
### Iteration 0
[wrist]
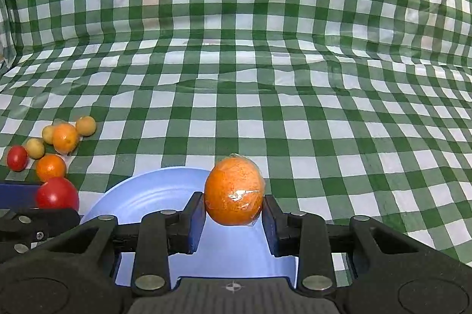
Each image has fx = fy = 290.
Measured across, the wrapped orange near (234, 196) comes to 3.0 centimeters.

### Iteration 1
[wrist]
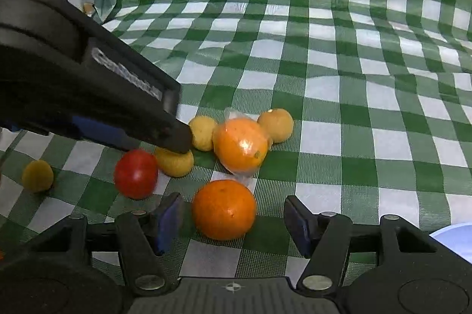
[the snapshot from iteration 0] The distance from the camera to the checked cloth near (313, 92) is 42.5 centimeters.
